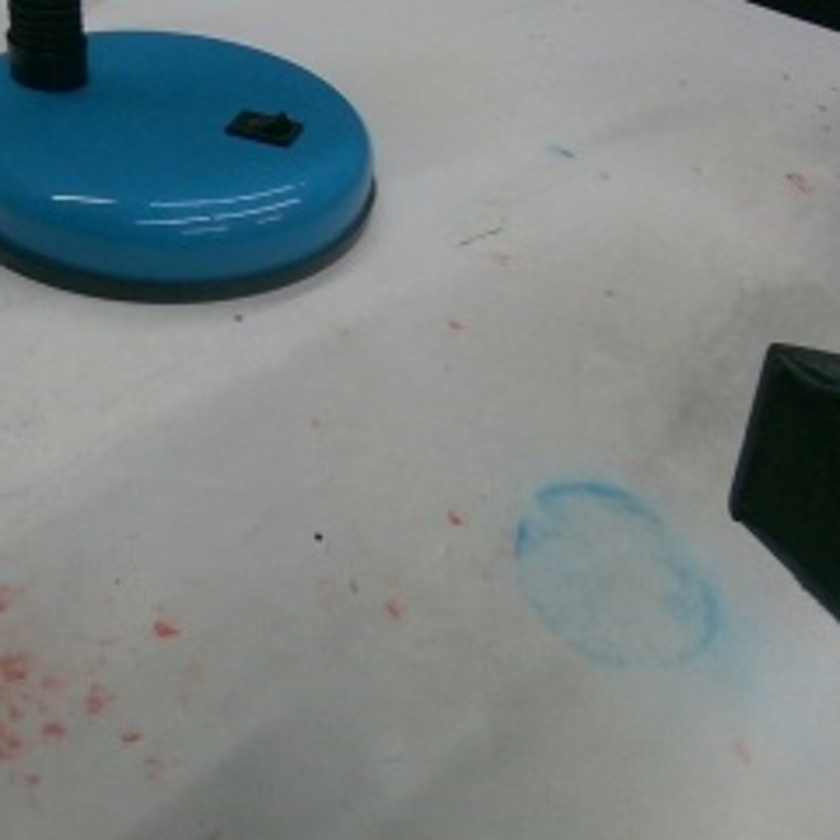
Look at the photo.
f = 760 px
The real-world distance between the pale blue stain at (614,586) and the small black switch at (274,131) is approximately 16.9 centimeters.
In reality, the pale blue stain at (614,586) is 4.5 centimeters wide.
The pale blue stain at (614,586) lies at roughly 16.8 centimeters from the camera.
